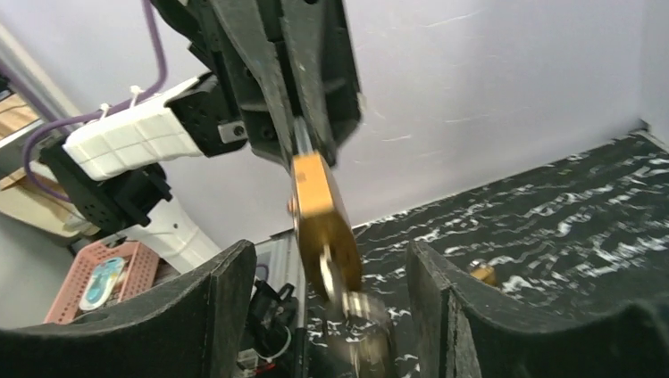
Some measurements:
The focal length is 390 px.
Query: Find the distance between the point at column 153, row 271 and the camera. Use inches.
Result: 38.8 in
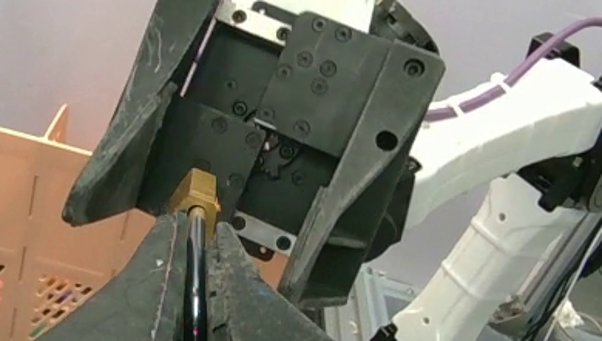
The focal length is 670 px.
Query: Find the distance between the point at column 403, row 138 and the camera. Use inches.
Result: 9.7 in
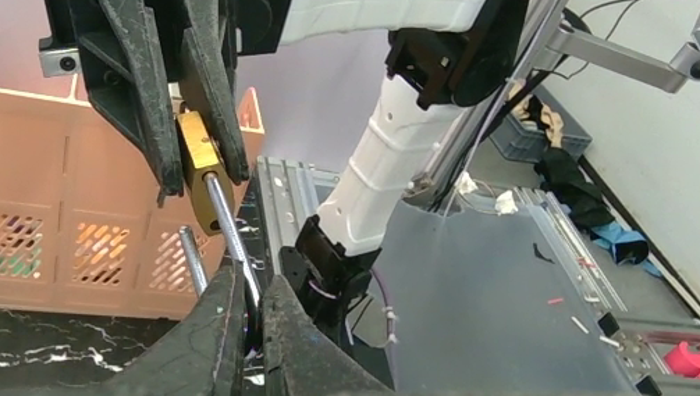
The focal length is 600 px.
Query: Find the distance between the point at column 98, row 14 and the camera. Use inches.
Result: 8.0 in
